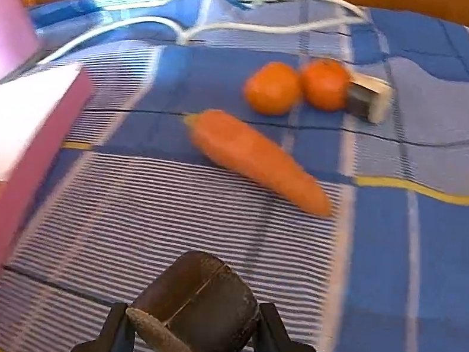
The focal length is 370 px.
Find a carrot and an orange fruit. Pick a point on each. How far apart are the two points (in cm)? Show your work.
Carrot: pixel (218, 133), depth ≈ 20.3 cm
Orange fruit: pixel (270, 90), depth ≈ 23.1 cm
Gap in the image plane ≈ 5.3 cm
Depth gap = 23.1 − 20.3 = 2.8 cm
Total distance = √(gap in the image plane² + depth gap²) = √(5.3² + 2.8²) = 6.0 cm
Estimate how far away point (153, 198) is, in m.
0.21
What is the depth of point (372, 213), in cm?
17.5
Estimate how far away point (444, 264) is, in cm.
14.5
